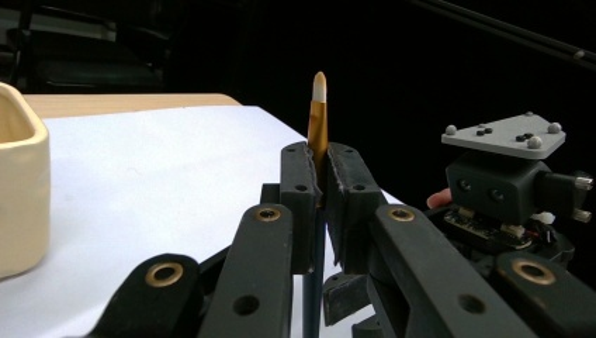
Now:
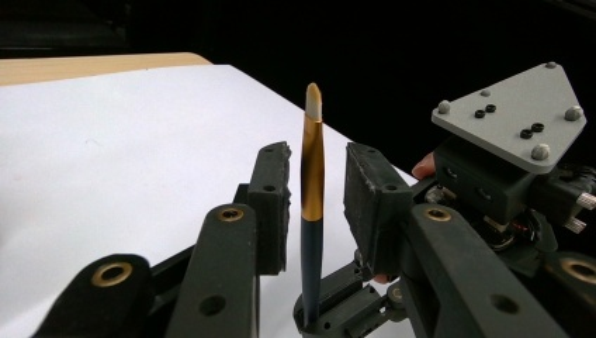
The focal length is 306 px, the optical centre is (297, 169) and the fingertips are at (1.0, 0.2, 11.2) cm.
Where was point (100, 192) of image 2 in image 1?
[137, 216]
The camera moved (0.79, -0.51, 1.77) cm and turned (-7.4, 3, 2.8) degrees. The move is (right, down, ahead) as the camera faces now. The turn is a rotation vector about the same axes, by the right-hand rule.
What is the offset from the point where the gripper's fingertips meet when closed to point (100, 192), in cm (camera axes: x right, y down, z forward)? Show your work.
Same point in image 1: (137, 216)
Lens distortion: small
With the camera's turn undone = (137, 216) rotated by (7.4, -3, -2.8) degrees = (120, 185)
Parallax in x = 120 - 100 = 20 px
Pixels from centre = 120 - 297 = -177 px
Depth = (focal length * move right - pixels from centre * move ahead) / parallax = (306 * 0.79 - (-177) * 1.77) / 20 = (241.74 - (-313.29)) / 20 = 555.03 / 20 = 27.8 cm
Right of the camera ~ -18.1 cm
Down from the camera ~ 2.1 cm
From the fingertips = (right, down, depth) - fingertips = (-18.1, 2.1, 27.8) - (1.0, 0.2, 11.2) = (-19.1, 1.9, 16.6) cm
If I closed now, would that point be between the fingertips? no
